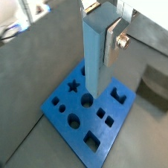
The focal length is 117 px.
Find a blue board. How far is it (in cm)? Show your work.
Pixel: (86, 111)
Opposite edges: (56, 89), (117, 134)
Span in pixels = √((117 − 56)² + (134 − 89)²) = 76 px
Actual span ≈ 22.9 cm
Depth = focal length × actual span ÷ span in pixels = 117 × 22.9 ÷ 76 = 35.3 cm
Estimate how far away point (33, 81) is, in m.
0.393
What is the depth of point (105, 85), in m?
0.201
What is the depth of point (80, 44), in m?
0.528
